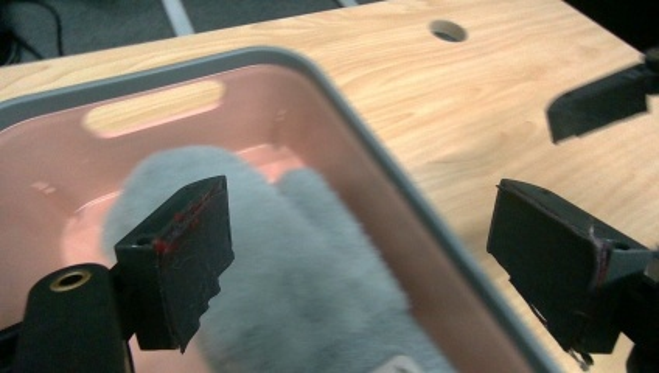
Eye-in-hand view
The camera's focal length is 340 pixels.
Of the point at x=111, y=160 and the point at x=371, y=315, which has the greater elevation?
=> The point at x=371, y=315
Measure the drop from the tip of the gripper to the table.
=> 5.1 inches
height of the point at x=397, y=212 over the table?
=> 2.8 inches
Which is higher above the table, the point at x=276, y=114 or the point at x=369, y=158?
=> The point at x=369, y=158
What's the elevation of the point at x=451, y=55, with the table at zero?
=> 0.0 inches
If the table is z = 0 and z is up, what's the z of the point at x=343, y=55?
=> 0.0 inches
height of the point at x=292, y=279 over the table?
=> 2.1 inches
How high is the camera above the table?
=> 8.9 inches
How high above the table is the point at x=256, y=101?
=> 1.9 inches
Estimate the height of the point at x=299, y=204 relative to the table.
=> 1.9 inches
